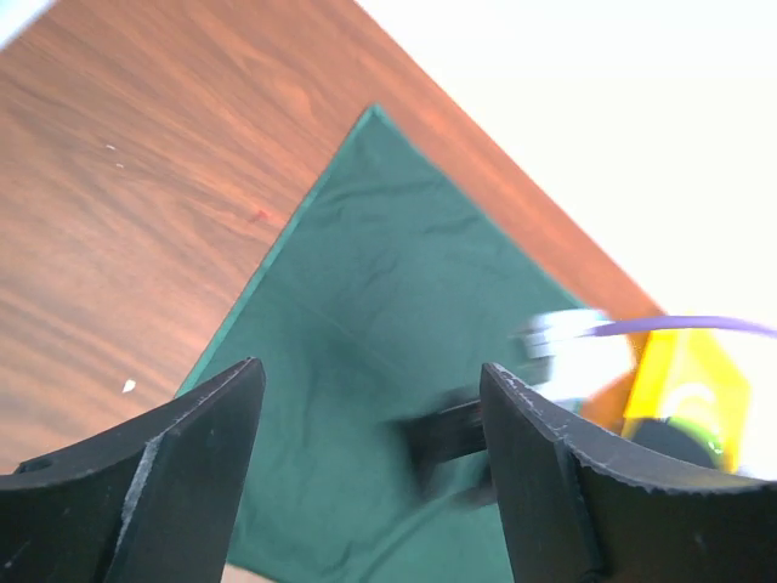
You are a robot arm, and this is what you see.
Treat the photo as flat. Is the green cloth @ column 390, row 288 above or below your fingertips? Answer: Above.
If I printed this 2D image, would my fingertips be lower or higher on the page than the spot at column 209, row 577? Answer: Higher.
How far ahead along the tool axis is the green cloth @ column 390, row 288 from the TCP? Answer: 281 mm.
